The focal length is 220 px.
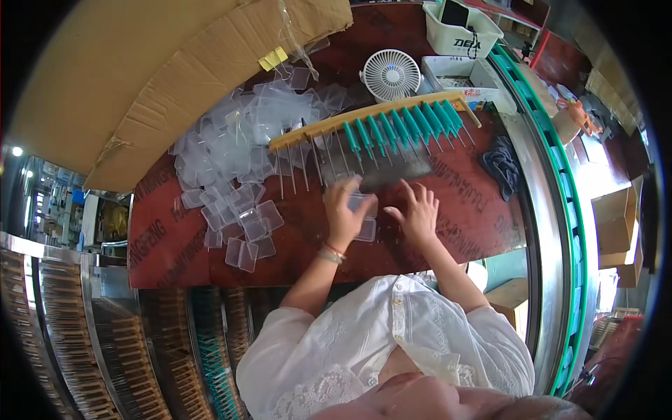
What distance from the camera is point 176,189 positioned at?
0.52 meters

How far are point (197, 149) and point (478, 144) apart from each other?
2.587ft

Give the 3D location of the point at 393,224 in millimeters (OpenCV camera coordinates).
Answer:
(164, 15, 524)

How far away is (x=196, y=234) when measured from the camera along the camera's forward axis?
604 mm

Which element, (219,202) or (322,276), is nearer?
(322,276)

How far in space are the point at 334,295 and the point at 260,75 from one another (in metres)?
0.68

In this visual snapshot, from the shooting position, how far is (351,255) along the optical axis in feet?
1.76

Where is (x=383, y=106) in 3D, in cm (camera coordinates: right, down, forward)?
(12.5, -25.0, 42.6)

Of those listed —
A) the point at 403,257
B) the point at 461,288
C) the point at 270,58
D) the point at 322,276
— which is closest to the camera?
the point at 270,58

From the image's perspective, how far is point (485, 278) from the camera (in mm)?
1121

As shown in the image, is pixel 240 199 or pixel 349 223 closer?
pixel 349 223

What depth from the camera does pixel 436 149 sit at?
20.83 inches

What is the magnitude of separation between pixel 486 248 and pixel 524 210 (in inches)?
7.29

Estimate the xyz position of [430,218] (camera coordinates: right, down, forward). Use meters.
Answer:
(0.226, -0.001, 0.440)

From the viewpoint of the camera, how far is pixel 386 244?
0.52 meters

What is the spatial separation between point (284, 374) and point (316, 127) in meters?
0.47

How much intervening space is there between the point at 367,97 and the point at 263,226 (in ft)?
1.68

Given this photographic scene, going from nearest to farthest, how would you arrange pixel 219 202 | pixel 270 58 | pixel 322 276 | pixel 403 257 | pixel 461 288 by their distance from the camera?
pixel 270 58
pixel 461 288
pixel 322 276
pixel 403 257
pixel 219 202

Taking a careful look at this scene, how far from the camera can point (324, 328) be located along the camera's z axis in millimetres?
281

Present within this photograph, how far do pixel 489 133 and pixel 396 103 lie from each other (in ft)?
1.19

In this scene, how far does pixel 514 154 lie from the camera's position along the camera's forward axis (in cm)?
43.8

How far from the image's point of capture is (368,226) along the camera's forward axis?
0.50 m

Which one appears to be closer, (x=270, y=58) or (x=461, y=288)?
(x=270, y=58)
